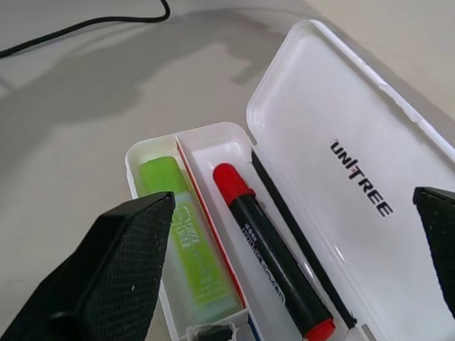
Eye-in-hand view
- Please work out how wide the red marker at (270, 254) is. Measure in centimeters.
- around 1.7 centimeters
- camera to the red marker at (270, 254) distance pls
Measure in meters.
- around 0.202 meters
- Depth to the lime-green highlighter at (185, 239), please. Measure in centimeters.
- around 20.4 centimeters
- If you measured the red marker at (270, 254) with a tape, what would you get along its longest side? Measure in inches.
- around 4.9 inches
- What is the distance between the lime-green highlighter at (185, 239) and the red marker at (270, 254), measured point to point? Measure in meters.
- around 0.049 meters
